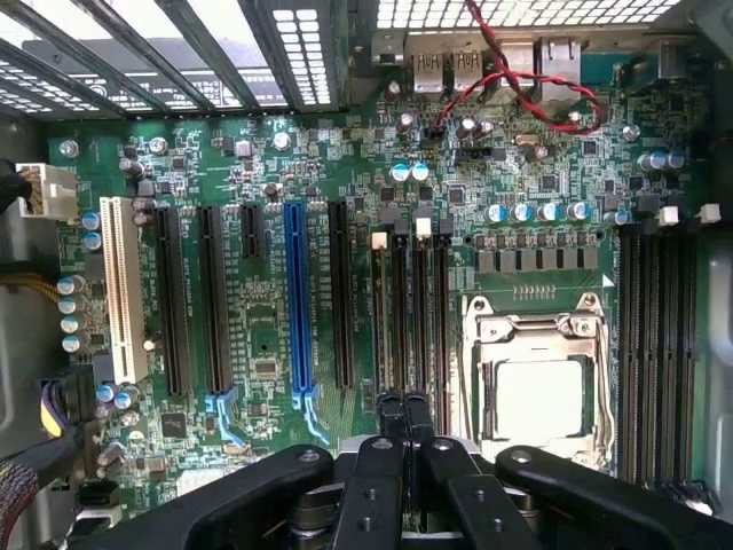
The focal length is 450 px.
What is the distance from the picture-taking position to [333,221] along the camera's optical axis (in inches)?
8.23

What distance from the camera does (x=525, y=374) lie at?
22.1 cm

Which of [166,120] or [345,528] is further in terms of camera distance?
[166,120]

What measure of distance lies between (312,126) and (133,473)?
19.5 centimetres

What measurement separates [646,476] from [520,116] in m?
0.195

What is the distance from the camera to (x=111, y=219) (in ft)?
0.658

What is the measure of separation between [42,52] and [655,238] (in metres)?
0.264

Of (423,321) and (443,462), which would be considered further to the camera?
(423,321)

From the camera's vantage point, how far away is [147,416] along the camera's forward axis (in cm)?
22.4

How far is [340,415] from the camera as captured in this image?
227 millimetres

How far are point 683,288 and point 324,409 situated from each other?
0.189 meters

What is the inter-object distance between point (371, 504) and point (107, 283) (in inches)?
6.83

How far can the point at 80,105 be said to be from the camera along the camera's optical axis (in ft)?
0.634

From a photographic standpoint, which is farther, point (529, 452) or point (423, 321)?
point (423, 321)

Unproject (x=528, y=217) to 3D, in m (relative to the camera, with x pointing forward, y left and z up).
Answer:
(0.213, -0.077, 0.030)

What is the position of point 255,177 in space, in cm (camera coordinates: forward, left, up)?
(21.6, 5.3, 4.9)

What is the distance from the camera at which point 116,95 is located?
0.185m

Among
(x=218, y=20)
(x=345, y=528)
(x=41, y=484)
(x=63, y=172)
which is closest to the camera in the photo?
(x=345, y=528)

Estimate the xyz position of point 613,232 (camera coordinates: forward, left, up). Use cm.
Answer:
(22.3, -12.3, 2.4)

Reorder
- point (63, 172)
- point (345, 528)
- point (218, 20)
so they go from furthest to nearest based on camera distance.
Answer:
point (63, 172) > point (218, 20) > point (345, 528)

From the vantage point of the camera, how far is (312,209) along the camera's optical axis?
21.8 cm

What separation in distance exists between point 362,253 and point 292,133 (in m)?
0.066

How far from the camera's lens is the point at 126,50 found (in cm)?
14.6
